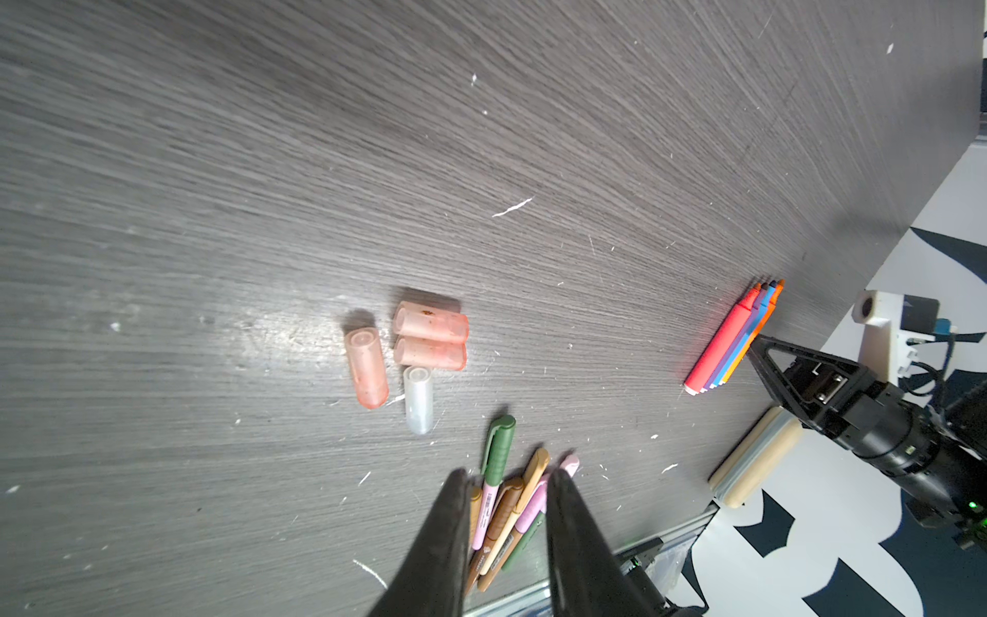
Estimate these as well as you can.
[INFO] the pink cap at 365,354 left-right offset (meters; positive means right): -0.063
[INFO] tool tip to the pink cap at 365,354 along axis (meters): 0.069
